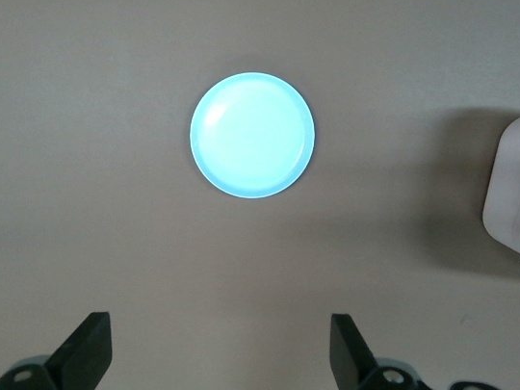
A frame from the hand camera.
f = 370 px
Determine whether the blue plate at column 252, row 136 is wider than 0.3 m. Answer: Nope
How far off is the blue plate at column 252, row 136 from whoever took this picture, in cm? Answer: Roughly 56.7 cm
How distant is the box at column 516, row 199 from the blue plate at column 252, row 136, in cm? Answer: Roughly 36.5 cm
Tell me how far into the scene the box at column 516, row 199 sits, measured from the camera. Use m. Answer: Roughly 0.482 m
